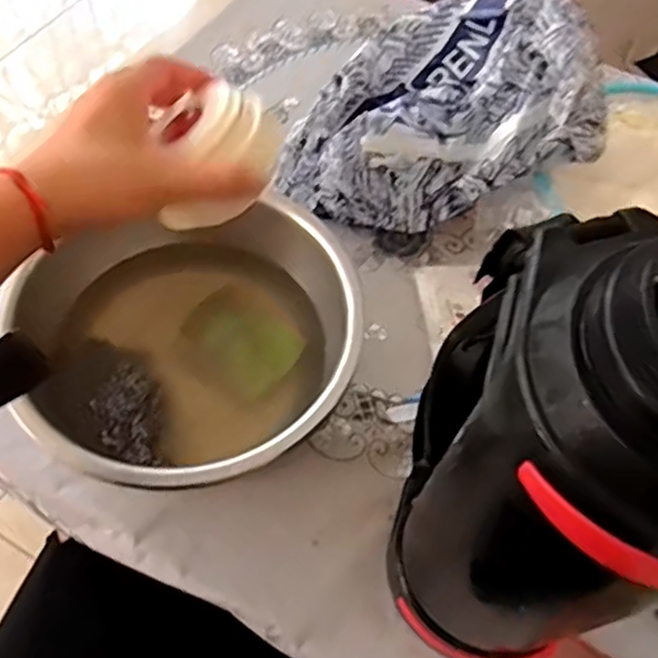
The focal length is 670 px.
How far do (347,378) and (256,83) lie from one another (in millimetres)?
513

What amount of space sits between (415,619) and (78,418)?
32.6 cm

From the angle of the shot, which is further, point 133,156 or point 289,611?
point 289,611

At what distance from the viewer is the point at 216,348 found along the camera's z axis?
623 millimetres

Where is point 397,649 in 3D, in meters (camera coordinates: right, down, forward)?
(0.053, 0.247, 0.528)

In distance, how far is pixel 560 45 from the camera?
0.55 meters

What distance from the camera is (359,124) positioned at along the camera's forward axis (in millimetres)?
627

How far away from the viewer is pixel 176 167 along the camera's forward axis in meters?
0.34

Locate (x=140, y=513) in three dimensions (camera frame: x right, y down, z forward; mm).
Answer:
(-158, 154, 558)

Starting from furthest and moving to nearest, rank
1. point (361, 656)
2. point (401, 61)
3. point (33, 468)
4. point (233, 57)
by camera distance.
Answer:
point (233, 57), point (401, 61), point (33, 468), point (361, 656)

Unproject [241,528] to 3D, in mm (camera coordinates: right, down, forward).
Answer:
(-74, 167, 564)

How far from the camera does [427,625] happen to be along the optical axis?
50.6cm

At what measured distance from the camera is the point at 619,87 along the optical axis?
2.453ft

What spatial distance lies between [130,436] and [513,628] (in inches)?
12.72

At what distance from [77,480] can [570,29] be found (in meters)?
0.56

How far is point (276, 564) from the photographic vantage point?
553 millimetres

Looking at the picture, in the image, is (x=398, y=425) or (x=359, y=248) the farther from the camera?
(x=359, y=248)

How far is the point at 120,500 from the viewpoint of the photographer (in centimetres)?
55.8

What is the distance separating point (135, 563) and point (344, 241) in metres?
0.39

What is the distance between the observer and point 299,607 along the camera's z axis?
1.765 feet

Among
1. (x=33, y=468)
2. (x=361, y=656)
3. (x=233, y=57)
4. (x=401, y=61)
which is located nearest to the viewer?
(x=361, y=656)

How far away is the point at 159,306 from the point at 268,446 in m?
0.22

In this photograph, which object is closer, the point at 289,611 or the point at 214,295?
the point at 289,611
